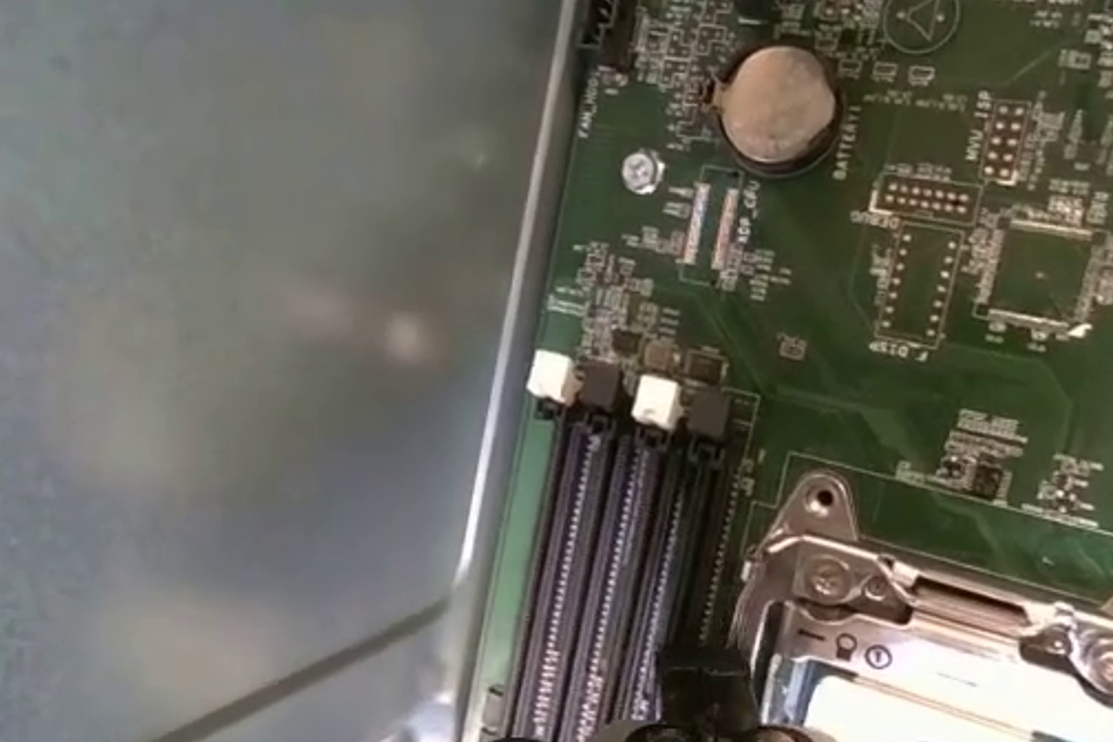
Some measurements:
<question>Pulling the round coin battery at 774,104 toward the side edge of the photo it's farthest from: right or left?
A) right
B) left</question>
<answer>B</answer>
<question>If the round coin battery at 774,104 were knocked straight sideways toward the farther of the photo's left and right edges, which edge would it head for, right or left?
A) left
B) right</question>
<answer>A</answer>
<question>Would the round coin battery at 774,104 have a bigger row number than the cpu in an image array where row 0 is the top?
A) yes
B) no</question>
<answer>B</answer>
